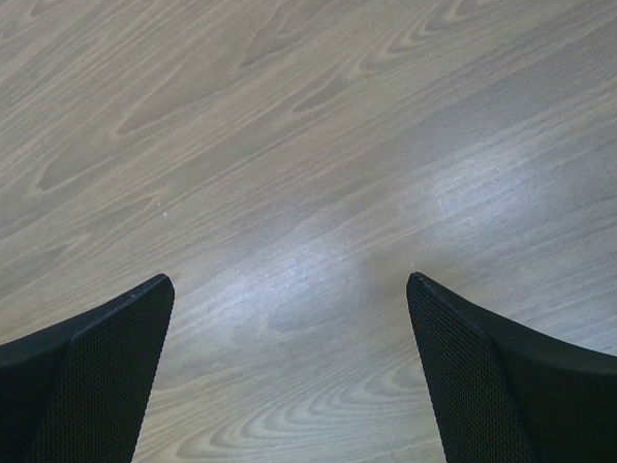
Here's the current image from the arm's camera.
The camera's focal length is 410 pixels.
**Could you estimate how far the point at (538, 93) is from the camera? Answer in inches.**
10.2 in

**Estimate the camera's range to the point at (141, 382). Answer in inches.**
4.7 in

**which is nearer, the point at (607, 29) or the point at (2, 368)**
The point at (2, 368)

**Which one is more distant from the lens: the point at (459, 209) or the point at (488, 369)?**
The point at (459, 209)

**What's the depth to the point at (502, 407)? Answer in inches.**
3.1 in

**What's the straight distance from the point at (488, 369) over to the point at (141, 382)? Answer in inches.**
3.8 in

